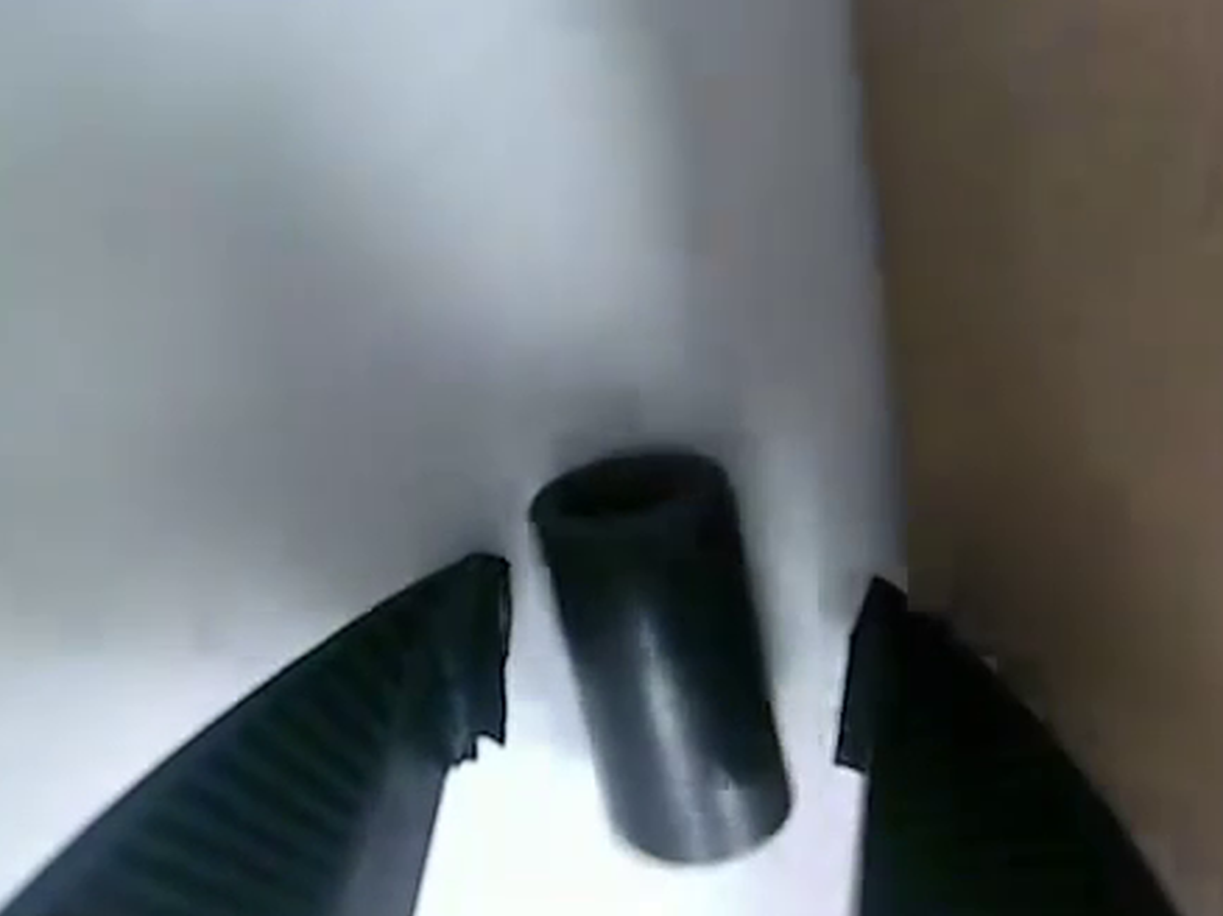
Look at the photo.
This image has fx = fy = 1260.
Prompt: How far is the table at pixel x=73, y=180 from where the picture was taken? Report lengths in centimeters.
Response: 11.0 cm

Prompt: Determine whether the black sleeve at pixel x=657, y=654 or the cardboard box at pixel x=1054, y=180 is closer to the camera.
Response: the cardboard box

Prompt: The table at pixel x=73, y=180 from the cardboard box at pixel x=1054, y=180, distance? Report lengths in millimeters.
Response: 81 mm

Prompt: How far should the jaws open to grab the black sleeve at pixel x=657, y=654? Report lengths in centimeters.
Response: 2.0 cm

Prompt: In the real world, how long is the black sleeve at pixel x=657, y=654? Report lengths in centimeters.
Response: 4.4 cm

